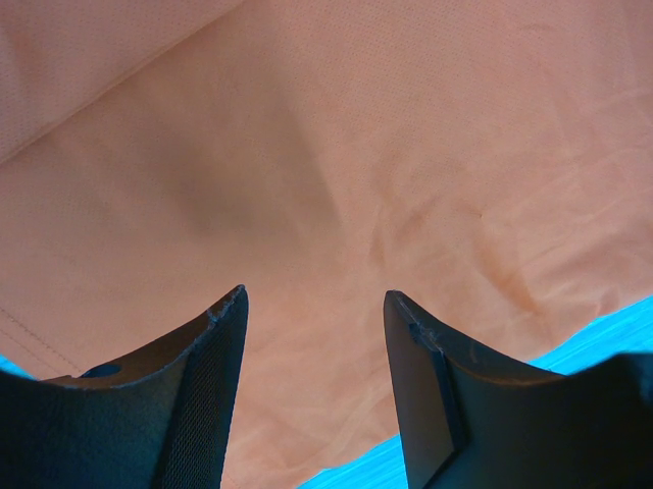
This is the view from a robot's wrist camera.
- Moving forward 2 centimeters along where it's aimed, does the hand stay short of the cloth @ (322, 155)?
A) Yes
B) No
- A
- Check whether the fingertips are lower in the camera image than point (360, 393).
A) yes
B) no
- B
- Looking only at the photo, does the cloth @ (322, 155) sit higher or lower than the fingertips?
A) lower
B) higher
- B
